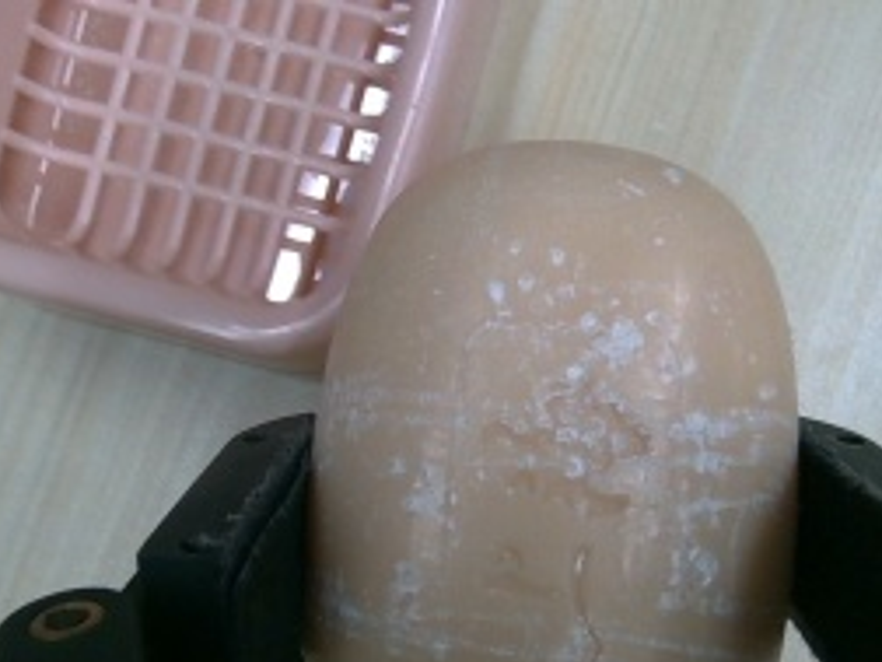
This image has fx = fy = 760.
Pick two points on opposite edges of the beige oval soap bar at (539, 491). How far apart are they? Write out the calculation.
Actual span ≈ 5.1 cm
Opposite edges: (318, 485), (794, 500)
Apparent span = √((794 − 318)² + (500 − 485)²) = 476 px
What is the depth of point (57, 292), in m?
0.122
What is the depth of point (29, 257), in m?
0.122
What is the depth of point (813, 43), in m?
0.152
